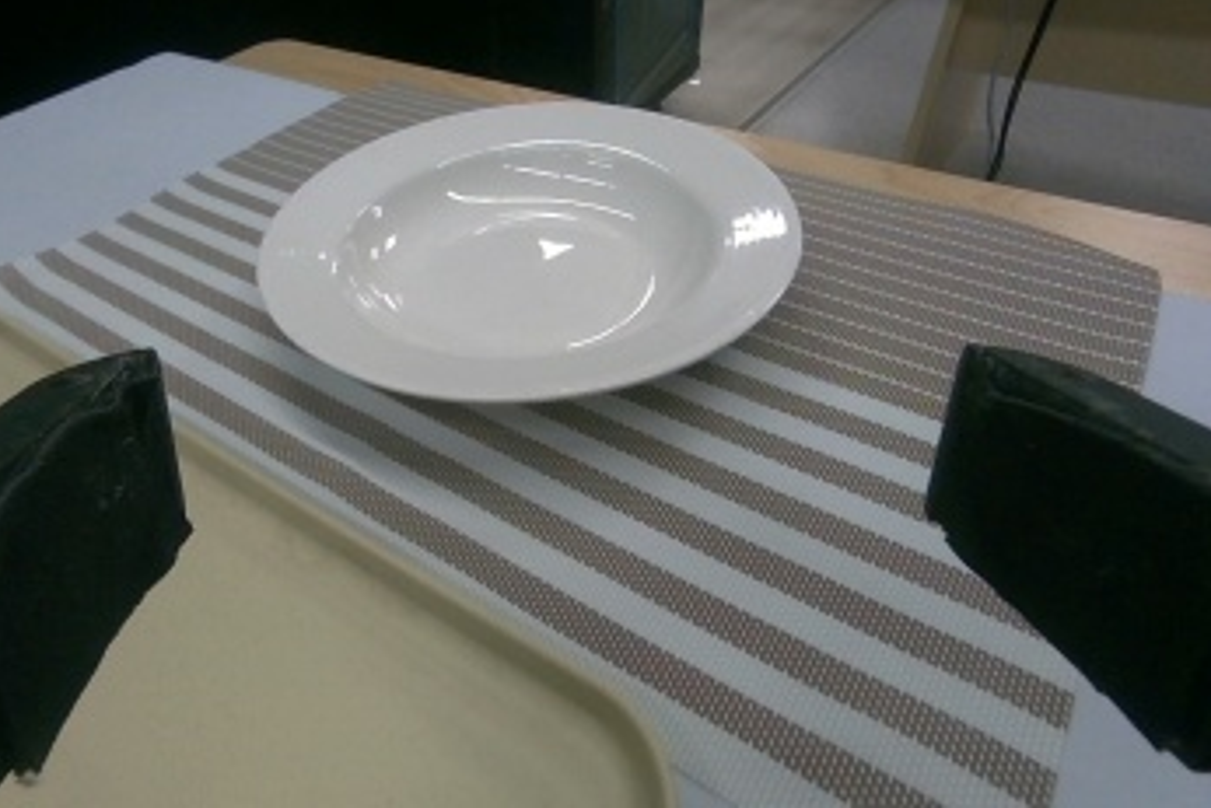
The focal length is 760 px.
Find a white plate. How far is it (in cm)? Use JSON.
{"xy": [533, 250], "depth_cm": 34.1}
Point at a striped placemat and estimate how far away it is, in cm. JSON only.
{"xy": [677, 519], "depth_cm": 23.8}
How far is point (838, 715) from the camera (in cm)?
19.0
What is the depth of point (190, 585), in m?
0.230
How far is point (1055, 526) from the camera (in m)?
0.071
